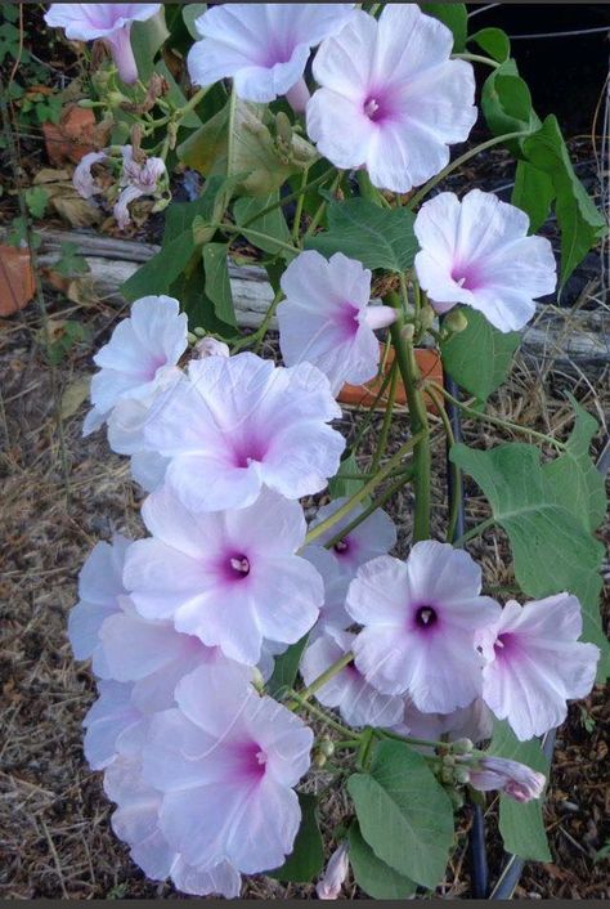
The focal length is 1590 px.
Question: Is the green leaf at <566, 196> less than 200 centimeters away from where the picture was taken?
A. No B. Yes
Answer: B

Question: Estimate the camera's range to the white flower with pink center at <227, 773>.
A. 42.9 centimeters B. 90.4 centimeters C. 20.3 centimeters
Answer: B

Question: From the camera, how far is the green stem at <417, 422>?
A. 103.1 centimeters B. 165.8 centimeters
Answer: A

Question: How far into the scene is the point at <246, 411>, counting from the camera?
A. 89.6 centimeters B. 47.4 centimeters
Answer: A

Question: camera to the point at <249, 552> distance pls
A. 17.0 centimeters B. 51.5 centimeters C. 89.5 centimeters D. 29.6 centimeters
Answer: C

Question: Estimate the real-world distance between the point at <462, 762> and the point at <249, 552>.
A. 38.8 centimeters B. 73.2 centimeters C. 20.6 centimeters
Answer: C

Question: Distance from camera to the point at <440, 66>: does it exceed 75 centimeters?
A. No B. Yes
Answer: B

